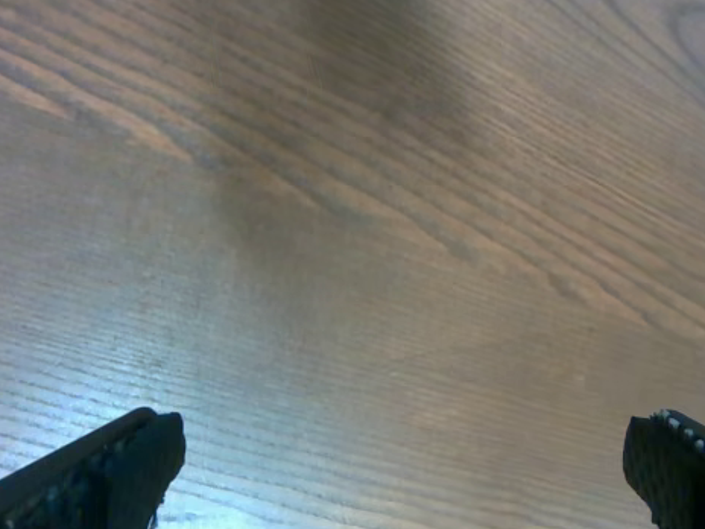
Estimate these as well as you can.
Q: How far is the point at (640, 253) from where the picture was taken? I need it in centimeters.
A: 35.9 cm.
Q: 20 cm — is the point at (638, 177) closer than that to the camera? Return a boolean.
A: False
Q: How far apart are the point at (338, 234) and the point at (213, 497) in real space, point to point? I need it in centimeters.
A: 16.4 cm.
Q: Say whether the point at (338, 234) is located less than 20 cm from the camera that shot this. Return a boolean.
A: False
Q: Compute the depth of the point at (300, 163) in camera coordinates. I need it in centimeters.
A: 29.6 cm.
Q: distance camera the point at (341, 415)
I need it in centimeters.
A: 30.1 cm.
